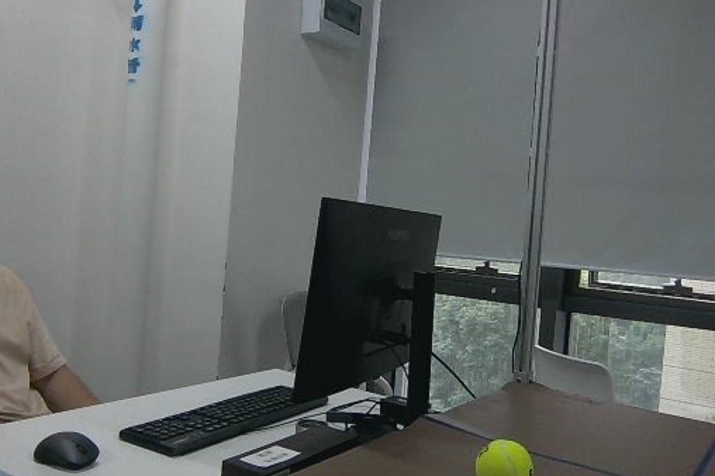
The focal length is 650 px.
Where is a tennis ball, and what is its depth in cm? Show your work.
Location: (503, 462)
Endpoints: (476, 469), (532, 469)
Span in pixels = 532 - 476 = 56 px
True span ≈ 6.6 cm
Distance from the camera = focal length × true span / span in pixels = 650 × 6.6 / 56 = 76.6 cm
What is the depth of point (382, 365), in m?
1.21
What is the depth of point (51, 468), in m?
0.99
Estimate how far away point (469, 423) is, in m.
1.05
